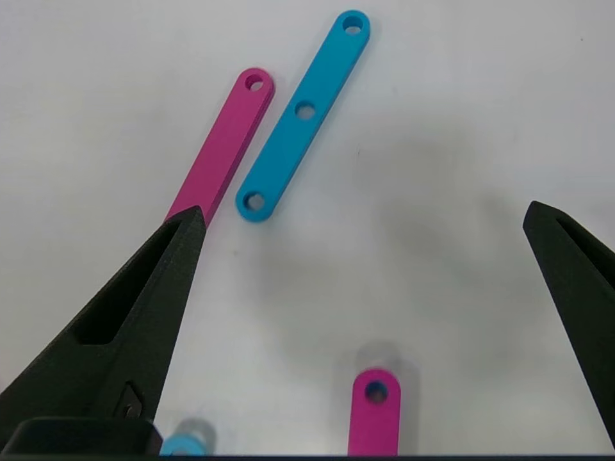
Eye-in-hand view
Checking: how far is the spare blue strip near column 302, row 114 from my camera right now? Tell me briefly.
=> It's 20.5 cm away.
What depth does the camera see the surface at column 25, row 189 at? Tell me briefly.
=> Roughly 22.1 cm.
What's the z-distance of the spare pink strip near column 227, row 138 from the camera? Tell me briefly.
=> Depth: 20.3 cm.
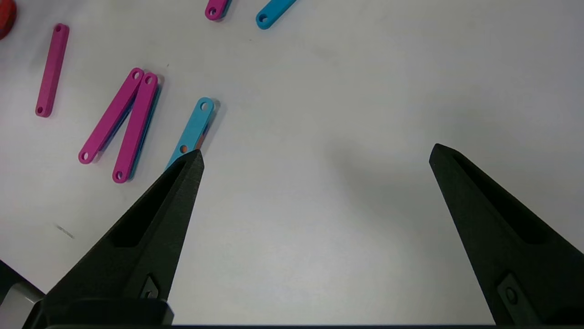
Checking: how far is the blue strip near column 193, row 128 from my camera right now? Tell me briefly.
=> It's 31.0 cm away.
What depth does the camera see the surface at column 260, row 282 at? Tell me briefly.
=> Roughly 27.9 cm.
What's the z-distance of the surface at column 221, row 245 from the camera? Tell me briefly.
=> Depth: 29.5 cm.
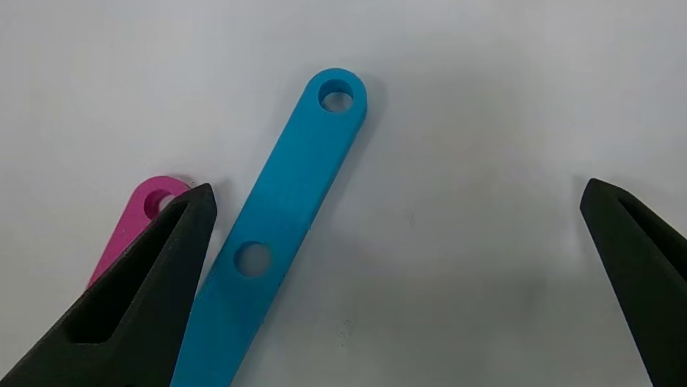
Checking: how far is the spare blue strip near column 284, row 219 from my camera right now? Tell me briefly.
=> It's 13.2 cm away.
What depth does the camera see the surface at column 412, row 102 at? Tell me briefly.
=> Roughly 14.5 cm.
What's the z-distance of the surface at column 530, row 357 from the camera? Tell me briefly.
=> Depth: 12.5 cm.
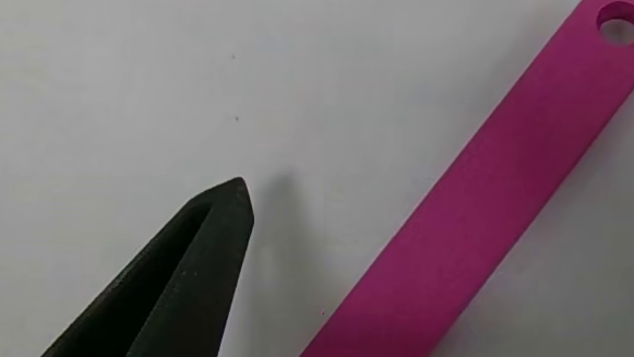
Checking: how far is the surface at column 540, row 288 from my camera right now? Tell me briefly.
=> It's 12.8 cm away.
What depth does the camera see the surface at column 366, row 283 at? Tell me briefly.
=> Roughly 12.9 cm.
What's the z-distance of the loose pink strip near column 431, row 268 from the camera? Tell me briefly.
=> Depth: 12.6 cm.
